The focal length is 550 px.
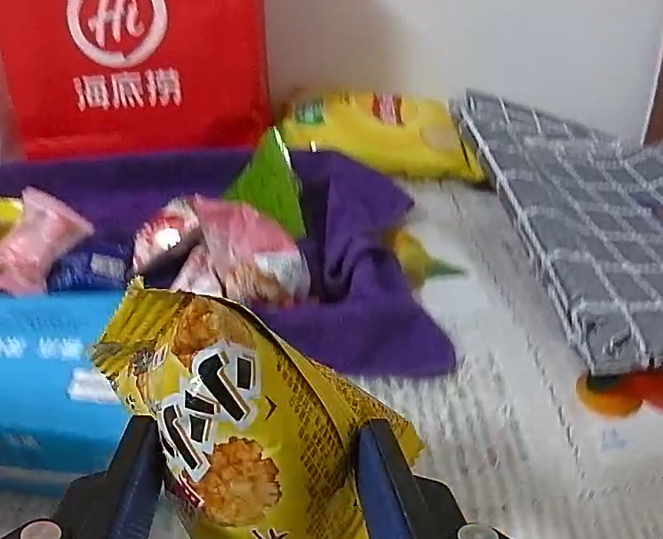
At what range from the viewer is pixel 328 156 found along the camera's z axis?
429mm

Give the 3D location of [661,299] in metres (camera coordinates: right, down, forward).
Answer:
(0.215, 0.016, 0.308)

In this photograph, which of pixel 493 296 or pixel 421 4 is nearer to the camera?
pixel 493 296

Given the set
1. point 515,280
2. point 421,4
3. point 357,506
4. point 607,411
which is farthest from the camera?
point 421,4

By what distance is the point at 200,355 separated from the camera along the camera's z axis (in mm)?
87

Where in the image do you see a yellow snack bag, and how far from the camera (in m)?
[241, 445], 0.086 m

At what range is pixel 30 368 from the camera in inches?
7.87

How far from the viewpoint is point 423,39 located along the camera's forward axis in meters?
0.513

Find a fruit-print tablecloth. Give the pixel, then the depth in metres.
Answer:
(650, 534), 0.204 metres

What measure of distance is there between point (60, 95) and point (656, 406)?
1.620 ft

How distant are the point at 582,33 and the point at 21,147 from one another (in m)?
0.594

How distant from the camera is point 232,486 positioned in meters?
0.086

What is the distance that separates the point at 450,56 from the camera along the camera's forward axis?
524mm

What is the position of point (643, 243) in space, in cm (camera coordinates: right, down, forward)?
(24.2, -2.2, 37.3)

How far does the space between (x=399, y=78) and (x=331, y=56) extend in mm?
74

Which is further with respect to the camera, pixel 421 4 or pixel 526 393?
pixel 421 4

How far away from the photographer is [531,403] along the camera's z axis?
0.887ft

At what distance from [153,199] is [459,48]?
33.7cm

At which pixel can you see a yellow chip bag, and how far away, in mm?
[374, 133], 464 mm

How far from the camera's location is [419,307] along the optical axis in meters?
0.304
